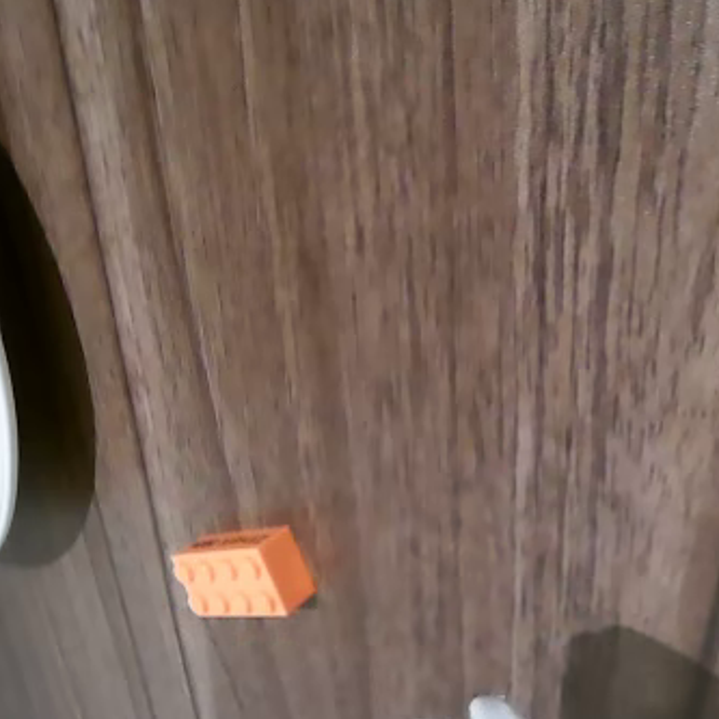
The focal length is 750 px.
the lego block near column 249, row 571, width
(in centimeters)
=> 2.0cm.
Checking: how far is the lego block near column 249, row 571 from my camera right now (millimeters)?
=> 173mm.
